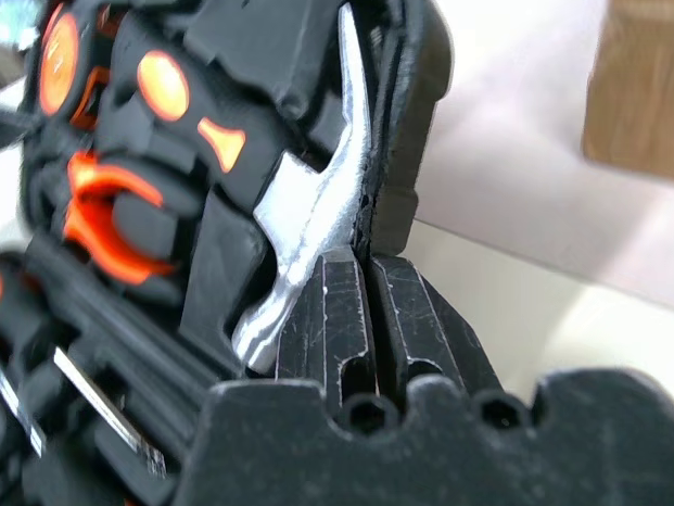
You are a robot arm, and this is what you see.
Of the spot at 191,168 and the spot at 636,490, the one nearer the lens is the spot at 636,490.
Of the spot at 104,349 and the spot at 414,315, the one nearer the lens is the spot at 414,315.
Of the spot at 288,73 and the spot at 226,190, the one nearer the lens is the spot at 288,73.
Going straight from the spot at 142,203 to the spot at 104,349 covers 5.7 cm.
